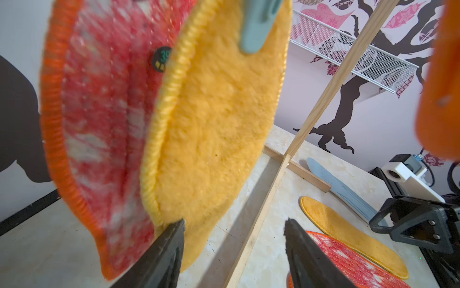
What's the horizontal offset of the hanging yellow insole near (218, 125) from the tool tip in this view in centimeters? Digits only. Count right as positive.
-0.8
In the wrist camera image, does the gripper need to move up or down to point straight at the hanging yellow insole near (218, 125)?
up
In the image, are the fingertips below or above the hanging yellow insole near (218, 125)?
below
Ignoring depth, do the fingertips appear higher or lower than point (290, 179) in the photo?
lower
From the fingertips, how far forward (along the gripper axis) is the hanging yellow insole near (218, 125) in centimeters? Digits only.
2.3
